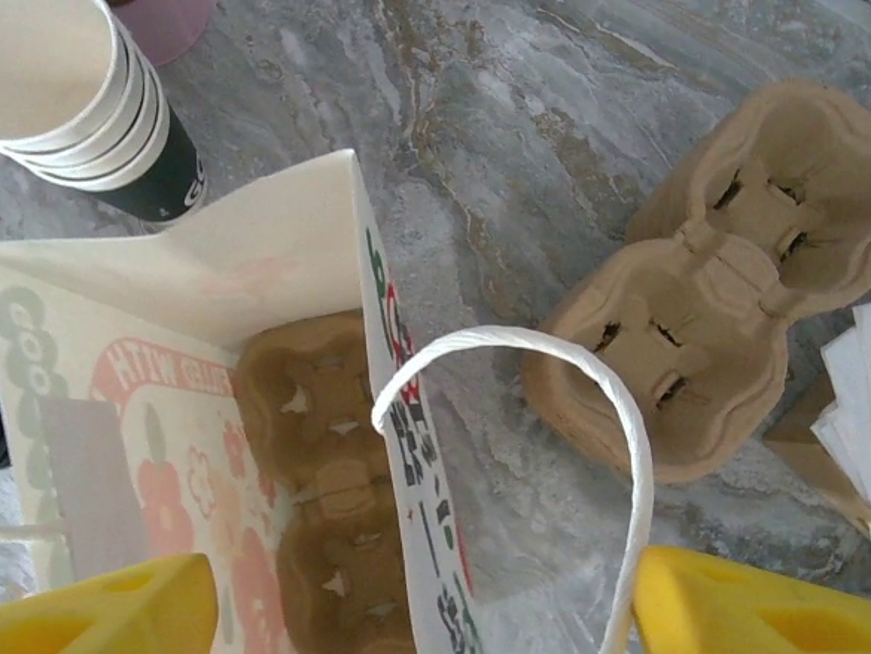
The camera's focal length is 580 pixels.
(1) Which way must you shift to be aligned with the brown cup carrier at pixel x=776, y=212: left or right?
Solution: right
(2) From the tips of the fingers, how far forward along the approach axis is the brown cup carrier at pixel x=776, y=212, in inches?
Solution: 10.2
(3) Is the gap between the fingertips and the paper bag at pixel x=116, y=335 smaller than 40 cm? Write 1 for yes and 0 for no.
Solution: 1
